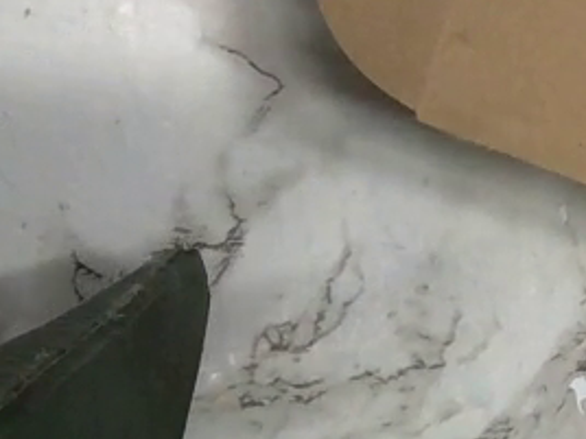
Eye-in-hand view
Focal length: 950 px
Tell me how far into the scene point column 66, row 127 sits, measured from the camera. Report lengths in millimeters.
161 mm
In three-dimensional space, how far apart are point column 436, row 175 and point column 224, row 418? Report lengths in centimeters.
6.4 cm
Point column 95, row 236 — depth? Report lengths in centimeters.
16.5 cm
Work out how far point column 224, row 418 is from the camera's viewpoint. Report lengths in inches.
7.1 in
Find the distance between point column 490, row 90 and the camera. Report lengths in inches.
6.4 in
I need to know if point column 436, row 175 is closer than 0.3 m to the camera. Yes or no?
yes
